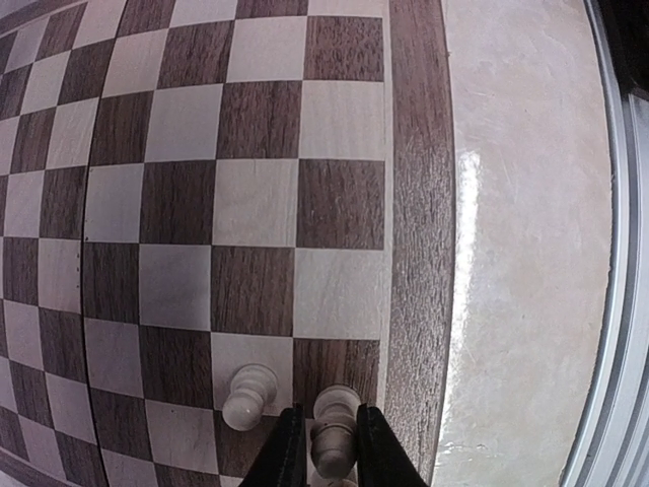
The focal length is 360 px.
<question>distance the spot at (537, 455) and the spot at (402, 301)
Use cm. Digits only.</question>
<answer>12.3</answer>
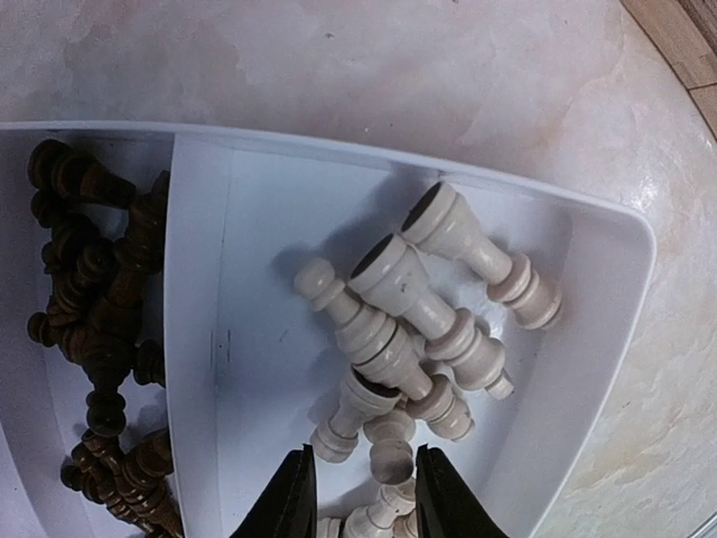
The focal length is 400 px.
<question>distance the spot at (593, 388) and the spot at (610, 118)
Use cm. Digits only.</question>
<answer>7.9</answer>
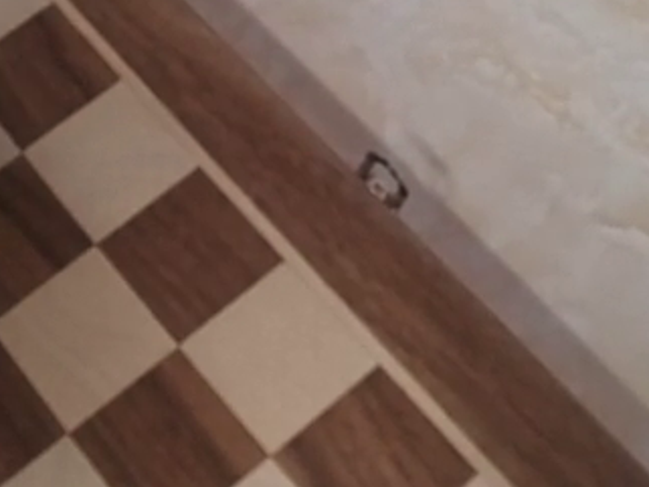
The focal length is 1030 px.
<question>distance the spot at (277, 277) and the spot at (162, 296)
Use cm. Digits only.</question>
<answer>2.5</answer>
